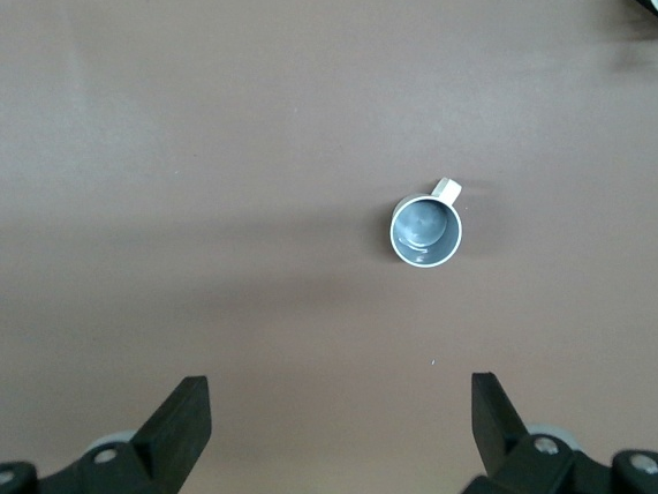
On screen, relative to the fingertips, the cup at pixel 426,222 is higher.
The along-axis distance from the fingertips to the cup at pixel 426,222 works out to 44 cm.
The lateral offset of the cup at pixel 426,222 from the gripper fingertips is 9 cm right.
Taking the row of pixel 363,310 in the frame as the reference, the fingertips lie below it.
